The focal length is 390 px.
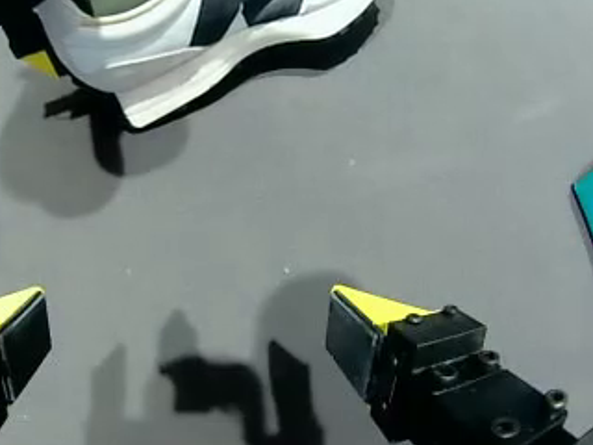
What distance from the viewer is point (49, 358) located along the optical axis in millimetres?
205

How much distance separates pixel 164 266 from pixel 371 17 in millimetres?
281

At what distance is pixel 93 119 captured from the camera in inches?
10.45

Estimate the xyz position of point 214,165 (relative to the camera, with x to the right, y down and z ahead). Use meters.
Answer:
(-0.056, -0.039, 0.263)

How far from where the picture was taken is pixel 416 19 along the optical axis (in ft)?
1.099

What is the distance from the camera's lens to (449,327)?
0.085 meters

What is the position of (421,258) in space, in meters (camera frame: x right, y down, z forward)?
(0.085, 0.026, 0.256)

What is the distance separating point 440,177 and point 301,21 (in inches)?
5.89

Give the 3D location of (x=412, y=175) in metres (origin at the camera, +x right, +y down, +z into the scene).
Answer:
(0.085, -0.031, 0.276)

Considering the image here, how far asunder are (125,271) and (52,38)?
6.09 inches

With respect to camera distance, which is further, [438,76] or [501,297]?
[438,76]

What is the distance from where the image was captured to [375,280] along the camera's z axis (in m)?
0.248

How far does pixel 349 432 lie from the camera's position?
0.705 ft

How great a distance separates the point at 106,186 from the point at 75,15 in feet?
0.394

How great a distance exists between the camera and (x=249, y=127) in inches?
10.87

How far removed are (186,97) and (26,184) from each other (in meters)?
0.139

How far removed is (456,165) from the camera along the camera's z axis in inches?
11.13

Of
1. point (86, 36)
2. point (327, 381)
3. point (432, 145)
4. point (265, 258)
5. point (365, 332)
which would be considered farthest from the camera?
point (432, 145)

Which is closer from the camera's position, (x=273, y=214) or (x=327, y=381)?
(x=327, y=381)

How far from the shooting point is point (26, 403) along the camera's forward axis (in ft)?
0.631

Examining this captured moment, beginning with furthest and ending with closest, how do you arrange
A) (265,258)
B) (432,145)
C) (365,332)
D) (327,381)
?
(432,145) > (265,258) > (327,381) > (365,332)

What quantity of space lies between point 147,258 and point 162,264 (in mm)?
11

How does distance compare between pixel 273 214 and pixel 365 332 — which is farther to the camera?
pixel 273 214
